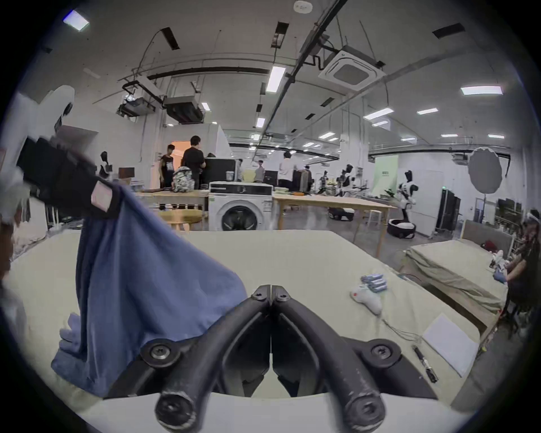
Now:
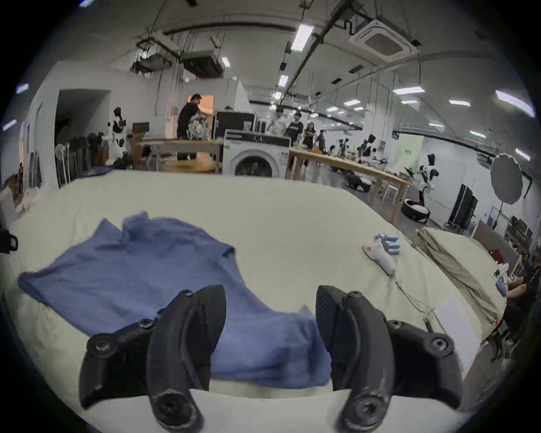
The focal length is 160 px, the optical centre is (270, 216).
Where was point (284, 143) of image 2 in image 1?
[266, 190]
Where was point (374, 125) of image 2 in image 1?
[350, 152]
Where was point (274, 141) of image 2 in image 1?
[256, 189]
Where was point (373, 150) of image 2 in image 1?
[351, 179]
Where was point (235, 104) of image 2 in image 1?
[216, 148]
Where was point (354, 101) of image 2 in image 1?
[328, 134]
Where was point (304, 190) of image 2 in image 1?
[290, 240]
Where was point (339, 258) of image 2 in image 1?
[328, 309]
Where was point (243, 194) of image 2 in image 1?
[231, 253]
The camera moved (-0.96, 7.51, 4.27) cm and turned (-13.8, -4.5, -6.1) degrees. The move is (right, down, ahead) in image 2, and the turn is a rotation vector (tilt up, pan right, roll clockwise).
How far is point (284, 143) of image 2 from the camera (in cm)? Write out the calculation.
Match in image 1: (266, 190)
Lens distortion: too large to triangulate
Depth ~ 134.6 cm
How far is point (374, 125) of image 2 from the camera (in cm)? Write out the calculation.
Match in image 1: (350, 152)
Lens distortion: too large to triangulate
Depth ~ 481.3 cm
